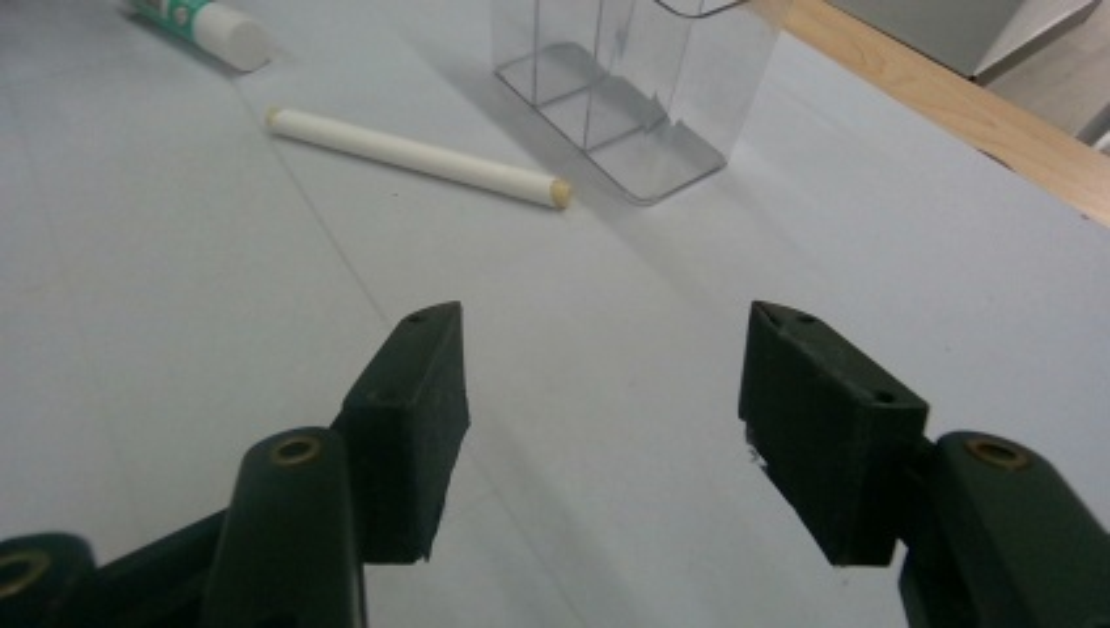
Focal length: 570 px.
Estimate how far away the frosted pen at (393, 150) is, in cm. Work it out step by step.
Real span: about 14.5 cm
Edges: (267, 117), (568, 196)
Span in pixels = sqrt((568 - 267)^2 + (196 - 117)^2) = 311 px
Distance from the camera = focal length * real span / span in pixels = 570 * 14.5 / 311 = 26.6 cm
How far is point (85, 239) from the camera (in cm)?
22.7
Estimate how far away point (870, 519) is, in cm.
7.4
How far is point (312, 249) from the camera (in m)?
0.230
